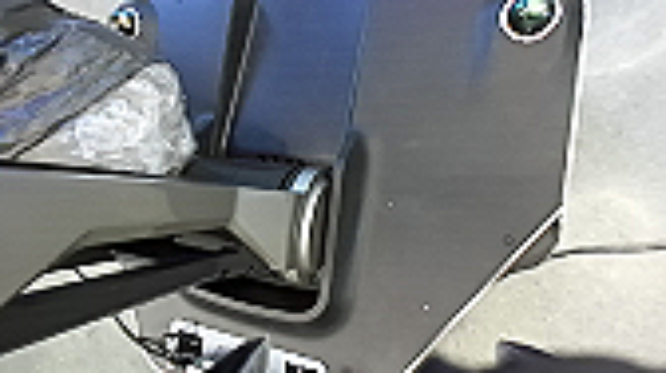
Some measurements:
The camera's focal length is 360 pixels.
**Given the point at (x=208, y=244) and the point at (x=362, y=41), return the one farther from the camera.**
The point at (x=362, y=41)

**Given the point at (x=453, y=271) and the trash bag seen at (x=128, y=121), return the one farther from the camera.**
The point at (x=453, y=271)

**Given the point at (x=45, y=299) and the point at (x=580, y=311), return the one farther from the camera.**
The point at (x=580, y=311)

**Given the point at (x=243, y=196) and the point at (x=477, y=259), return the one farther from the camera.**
The point at (x=477, y=259)

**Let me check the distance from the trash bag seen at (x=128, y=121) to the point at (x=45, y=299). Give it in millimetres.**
165 millimeters

